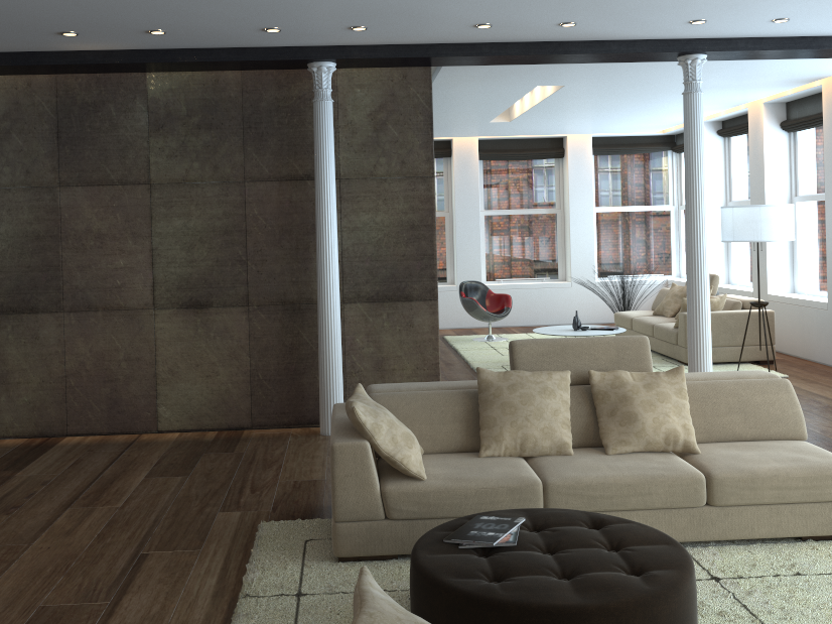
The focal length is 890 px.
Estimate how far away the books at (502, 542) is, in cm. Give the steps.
Endpoints: (459, 547), (519, 528)
True size ~ 24.9 cm
Size in pixels = sqrt((519 - 459)**2 + (547 - 528)**2) = 63 px
Distance from the camera = focal length * true size / size in pixels = 890 * 24.9 / 63 = 351.8 cm
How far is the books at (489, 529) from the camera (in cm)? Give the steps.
Endpoints: (444, 539), (516, 539)
True size ~ 28.9 cm
Size in pixels = 516 - 444 = 72 px
Distance from the camera = focal length * true size / size in pixels = 890 * 28.9 / 72 = 357.2 cm
